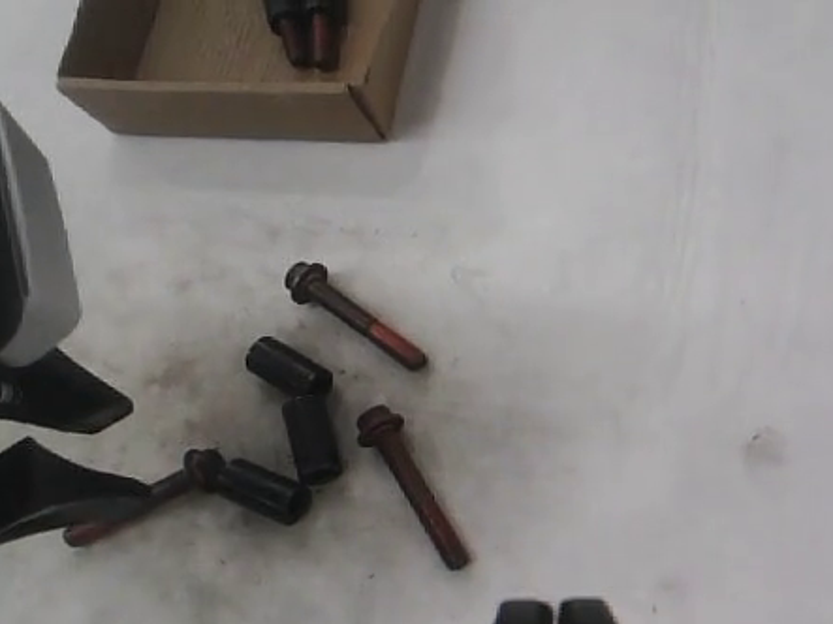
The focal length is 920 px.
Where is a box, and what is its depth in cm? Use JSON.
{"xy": [234, 108], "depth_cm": 42.8}
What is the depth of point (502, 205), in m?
0.414
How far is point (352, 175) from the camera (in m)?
0.436
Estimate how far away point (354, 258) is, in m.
0.421
